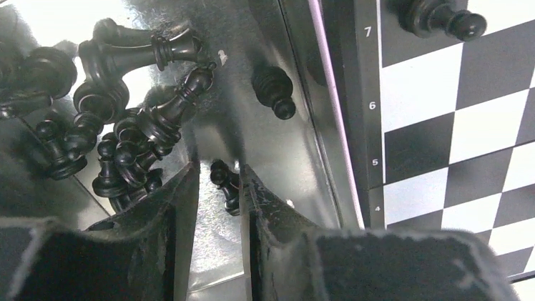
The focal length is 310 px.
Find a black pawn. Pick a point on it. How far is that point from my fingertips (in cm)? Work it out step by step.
Where the fingertips would meet: pixel (218, 167), depth: about 14.9 cm
Black pawn: pixel (272, 83), depth: about 12.5 cm
Ahead = object depth - fingertip depth = 12.5 - 14.9 = -2.4 cm
Right of the fingertips: about 2.3 cm
Down from the fingertips: about -3.7 cm
Total distance = sqrt(ahead^2 + right^2 + down^2) = sqrt((-2.4)^2 + 2.3^2 + (-3.7)^2) = 5.0 cm
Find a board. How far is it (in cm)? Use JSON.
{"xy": [440, 129], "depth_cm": 13.8}
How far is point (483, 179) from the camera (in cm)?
15.9
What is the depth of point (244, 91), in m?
0.132
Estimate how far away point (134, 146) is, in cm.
13.1
